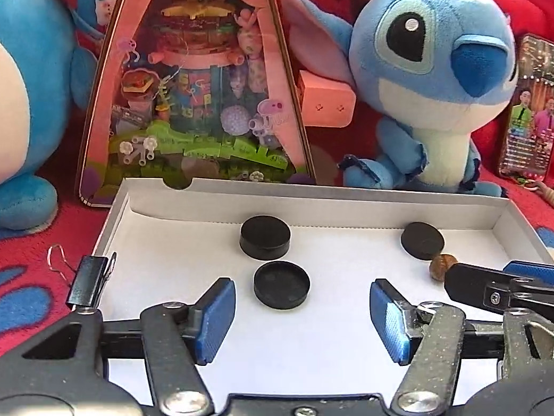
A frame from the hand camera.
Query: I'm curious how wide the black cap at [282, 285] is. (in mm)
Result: 34 millimetres.
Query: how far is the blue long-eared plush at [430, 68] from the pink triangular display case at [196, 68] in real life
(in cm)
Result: 15.3 centimetres.
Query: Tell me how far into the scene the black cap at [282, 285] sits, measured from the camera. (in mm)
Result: 231 millimetres.
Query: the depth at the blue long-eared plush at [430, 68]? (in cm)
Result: 24.5 centimetres.
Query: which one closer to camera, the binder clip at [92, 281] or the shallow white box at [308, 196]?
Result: The binder clip.
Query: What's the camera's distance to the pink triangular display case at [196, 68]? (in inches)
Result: 9.5 inches.
